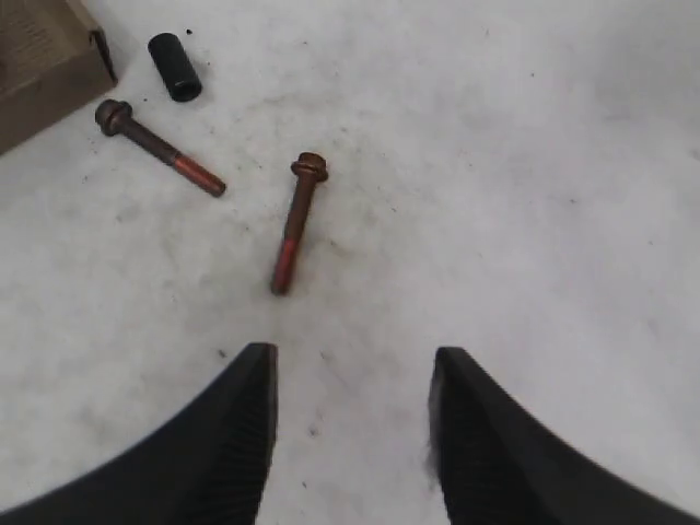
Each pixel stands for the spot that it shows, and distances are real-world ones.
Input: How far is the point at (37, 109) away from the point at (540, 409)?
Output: Roughly 28.6 cm.
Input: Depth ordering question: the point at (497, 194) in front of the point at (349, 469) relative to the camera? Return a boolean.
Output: False
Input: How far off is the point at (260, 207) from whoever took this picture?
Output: Looks like 28.1 cm.
